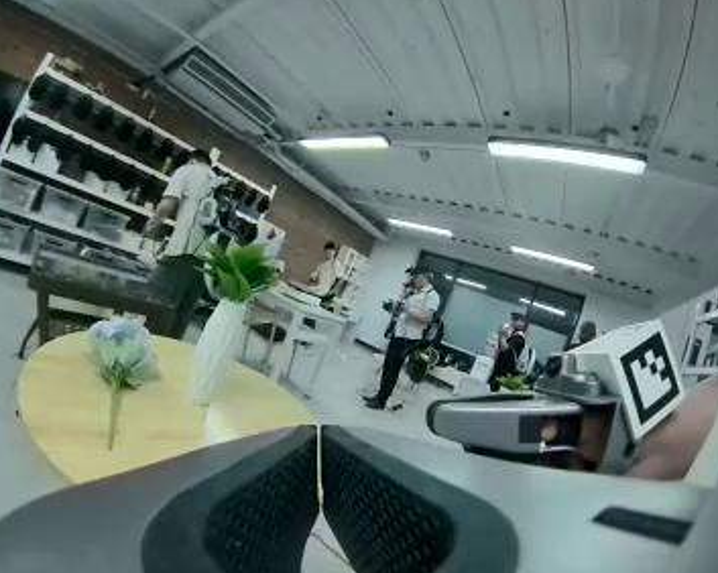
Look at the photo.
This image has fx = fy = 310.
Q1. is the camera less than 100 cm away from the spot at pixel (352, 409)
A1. no

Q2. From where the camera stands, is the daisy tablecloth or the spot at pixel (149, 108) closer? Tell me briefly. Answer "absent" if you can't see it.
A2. absent

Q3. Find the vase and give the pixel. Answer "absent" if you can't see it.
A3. (218, 352)

